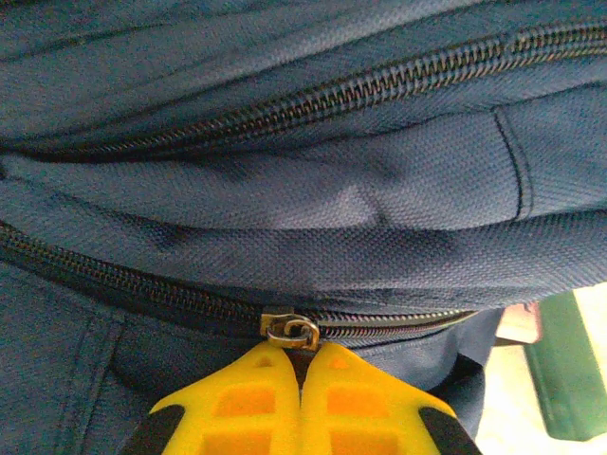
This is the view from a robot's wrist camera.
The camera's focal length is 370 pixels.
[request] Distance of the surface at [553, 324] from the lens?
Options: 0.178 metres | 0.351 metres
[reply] 0.351 metres
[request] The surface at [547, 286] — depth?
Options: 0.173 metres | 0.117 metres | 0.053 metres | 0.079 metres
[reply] 0.079 metres
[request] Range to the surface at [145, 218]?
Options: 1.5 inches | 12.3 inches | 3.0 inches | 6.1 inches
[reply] 3.0 inches
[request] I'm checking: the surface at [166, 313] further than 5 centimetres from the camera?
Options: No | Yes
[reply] Yes
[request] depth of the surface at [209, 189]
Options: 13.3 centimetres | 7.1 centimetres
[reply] 7.1 centimetres
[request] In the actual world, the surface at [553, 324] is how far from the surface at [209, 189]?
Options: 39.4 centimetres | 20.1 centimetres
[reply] 39.4 centimetres
